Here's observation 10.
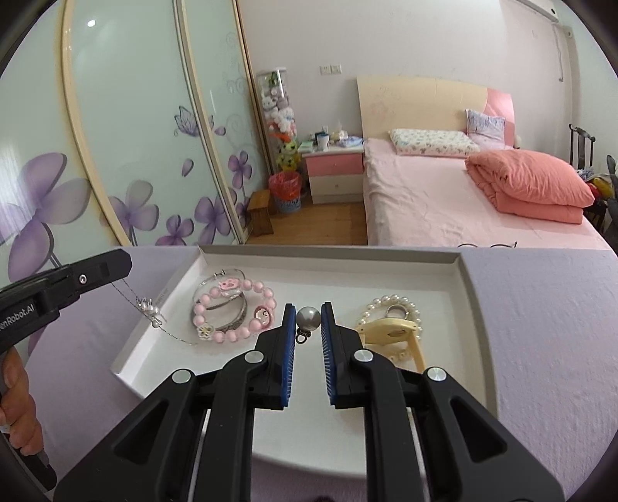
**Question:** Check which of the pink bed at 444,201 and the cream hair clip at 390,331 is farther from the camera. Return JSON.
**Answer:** {"value": "pink bed"}

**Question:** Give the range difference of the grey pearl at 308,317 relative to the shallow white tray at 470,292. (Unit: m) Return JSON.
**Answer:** {"value_m": -0.065}

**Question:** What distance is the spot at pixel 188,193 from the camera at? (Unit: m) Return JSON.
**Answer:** {"value_m": 1.138}

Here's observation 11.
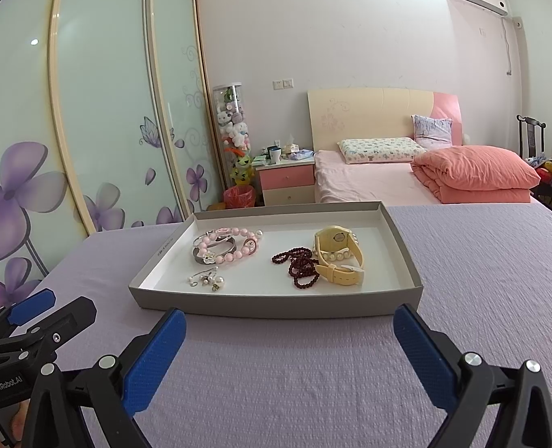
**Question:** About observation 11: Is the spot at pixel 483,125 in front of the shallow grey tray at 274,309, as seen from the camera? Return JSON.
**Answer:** {"value": false}

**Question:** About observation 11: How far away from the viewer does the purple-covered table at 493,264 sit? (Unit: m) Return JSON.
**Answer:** {"value_m": 0.237}

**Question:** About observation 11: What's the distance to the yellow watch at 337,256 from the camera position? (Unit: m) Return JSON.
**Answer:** {"value_m": 0.307}

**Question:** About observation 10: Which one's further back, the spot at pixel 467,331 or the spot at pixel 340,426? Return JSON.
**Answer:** {"value": "spot at pixel 467,331"}

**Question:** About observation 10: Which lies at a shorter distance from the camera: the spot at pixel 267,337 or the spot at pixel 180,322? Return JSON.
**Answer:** {"value": "spot at pixel 267,337"}

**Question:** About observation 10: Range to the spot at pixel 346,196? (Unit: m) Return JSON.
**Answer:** {"value_m": 1.882}

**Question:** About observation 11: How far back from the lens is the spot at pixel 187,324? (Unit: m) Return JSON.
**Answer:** {"value_m": 0.247}

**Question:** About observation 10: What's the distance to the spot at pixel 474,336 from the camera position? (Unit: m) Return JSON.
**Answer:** {"value_m": 0.157}

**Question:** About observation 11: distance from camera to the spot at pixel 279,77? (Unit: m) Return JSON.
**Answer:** {"value_m": 1.939}

